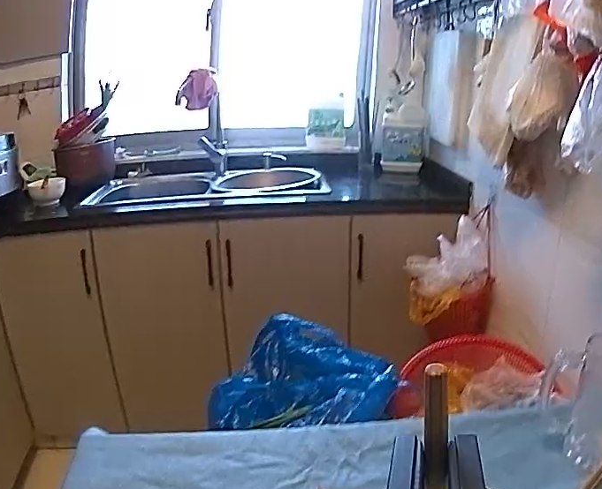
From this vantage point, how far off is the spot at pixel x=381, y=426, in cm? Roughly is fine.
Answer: 65 centimetres
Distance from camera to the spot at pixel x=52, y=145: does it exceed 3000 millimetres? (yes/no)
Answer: no
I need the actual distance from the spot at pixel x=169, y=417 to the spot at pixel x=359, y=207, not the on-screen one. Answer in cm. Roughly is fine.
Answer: 88 centimetres
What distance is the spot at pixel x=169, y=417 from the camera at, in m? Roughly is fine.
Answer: 1.65 metres
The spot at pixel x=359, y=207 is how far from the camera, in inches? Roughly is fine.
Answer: 59 inches
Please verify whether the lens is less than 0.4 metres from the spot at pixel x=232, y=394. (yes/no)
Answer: no
